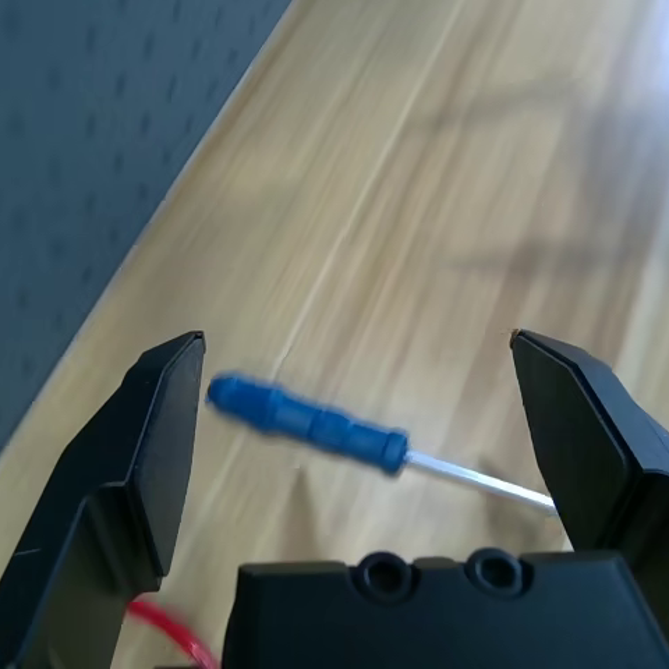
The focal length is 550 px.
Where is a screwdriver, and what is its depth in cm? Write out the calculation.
Location: (262, 404)
Endpoints: (376, 466), (389, 430)
Apparent span = √((389 − 376)² + (466 − 430)²) = 38 px
Physical span ≈ 1.6 cm
Depth = focal length × physical span / apparent span = 550 × 1.6 / 38 = 23.2 cm
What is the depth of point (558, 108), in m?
0.287
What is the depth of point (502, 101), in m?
0.294
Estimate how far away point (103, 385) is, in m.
0.257
